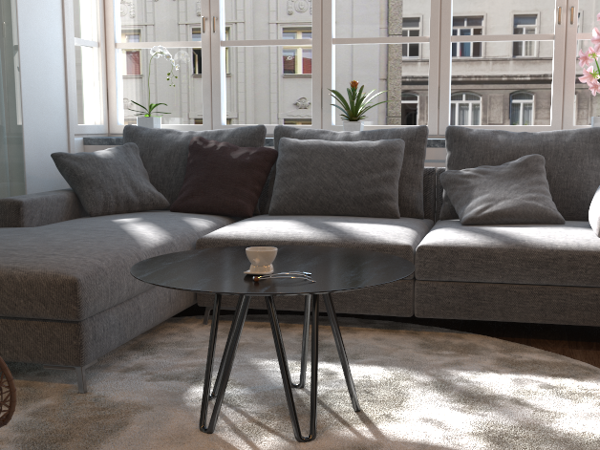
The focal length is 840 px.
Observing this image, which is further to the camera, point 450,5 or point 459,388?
point 450,5

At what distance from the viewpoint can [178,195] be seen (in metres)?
4.42

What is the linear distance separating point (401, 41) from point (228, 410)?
9.52 feet

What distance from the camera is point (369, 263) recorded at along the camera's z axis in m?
2.58

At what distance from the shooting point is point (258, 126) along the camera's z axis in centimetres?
455

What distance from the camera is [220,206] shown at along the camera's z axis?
4.26 meters

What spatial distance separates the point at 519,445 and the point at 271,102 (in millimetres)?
61172

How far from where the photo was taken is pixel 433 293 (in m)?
3.45

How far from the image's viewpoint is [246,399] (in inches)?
107

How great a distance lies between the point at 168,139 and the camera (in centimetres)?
463

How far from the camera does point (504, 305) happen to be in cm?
338

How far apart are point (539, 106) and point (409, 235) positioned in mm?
55347

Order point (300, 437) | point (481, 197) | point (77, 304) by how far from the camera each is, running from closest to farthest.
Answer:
point (300, 437)
point (77, 304)
point (481, 197)

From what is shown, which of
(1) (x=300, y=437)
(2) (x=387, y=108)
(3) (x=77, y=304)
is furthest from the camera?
(2) (x=387, y=108)

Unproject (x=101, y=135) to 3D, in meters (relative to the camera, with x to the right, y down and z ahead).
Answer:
(-1.23, -0.56, 5.32)

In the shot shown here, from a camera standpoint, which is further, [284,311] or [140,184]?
[140,184]

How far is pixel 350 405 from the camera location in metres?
2.66

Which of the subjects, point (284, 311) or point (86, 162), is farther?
point (86, 162)

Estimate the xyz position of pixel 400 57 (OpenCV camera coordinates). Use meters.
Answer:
(7.02, -11.62, 58.92)

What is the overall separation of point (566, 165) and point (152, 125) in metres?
2.39

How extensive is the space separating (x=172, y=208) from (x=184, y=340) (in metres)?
1.07

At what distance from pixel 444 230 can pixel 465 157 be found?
2.15ft

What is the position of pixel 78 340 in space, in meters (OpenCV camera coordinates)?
(-0.73, 0.38, 2.79)
